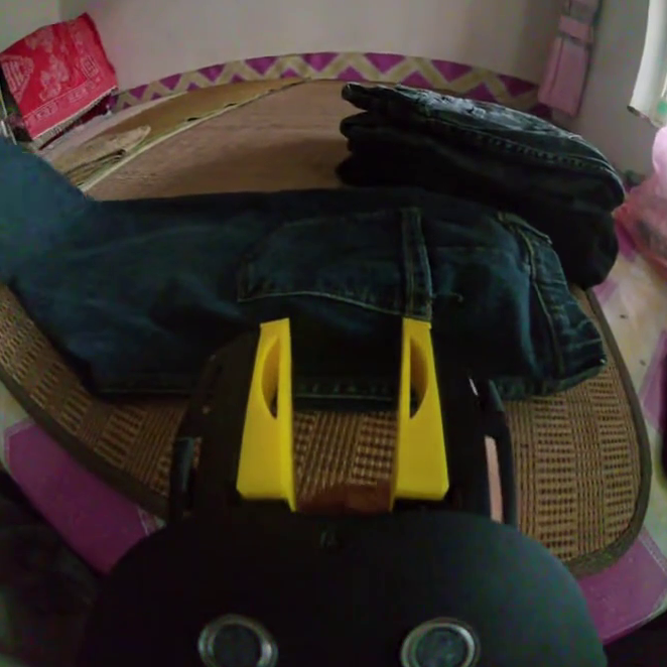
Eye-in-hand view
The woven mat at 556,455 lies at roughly eighteen centimetres from the camera.
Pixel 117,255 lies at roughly thirty-three centimetres from the camera.
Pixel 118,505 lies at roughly sixteen centimetres from the camera.
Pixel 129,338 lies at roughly twenty-three centimetres from the camera.
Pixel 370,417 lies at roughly twenty-one centimetres from the camera.
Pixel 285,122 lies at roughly sixty-nine centimetres from the camera.
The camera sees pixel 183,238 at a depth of thirty-four centimetres.
